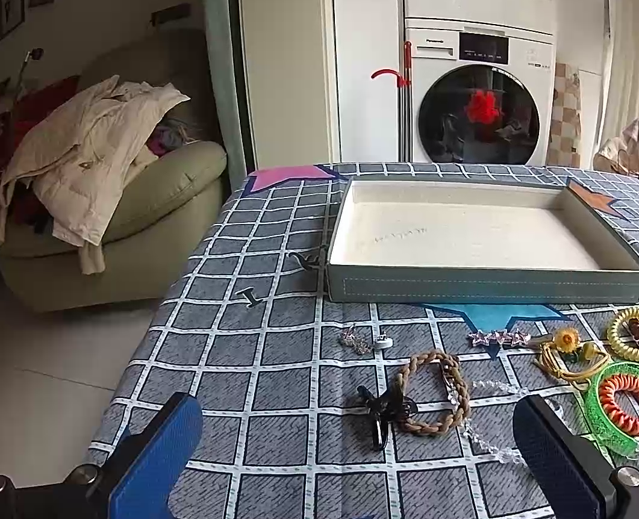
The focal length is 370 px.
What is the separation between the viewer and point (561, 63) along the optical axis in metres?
1.134

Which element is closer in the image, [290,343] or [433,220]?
[290,343]

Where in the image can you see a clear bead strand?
[506,456]

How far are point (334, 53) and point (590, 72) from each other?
3.761 ft

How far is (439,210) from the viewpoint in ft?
1.415

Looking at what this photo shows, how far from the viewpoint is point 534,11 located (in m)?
1.006

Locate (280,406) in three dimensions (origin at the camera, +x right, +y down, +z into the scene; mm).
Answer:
(-26, 90, 217)

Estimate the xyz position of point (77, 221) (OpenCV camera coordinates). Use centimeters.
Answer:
(-67.5, -11.7, 87.3)

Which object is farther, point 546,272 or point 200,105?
point 200,105

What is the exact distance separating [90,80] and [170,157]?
36.76 inches

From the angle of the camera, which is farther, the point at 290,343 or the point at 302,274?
the point at 302,274

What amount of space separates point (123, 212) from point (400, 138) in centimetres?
90.7

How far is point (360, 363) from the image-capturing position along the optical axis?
0.240 m

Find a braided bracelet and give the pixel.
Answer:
(433,391)

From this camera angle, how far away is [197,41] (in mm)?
1256

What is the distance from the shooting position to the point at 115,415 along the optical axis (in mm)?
212

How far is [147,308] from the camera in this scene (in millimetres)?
1248

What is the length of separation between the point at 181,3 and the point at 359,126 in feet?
4.255

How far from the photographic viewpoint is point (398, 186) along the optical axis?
45.2 cm
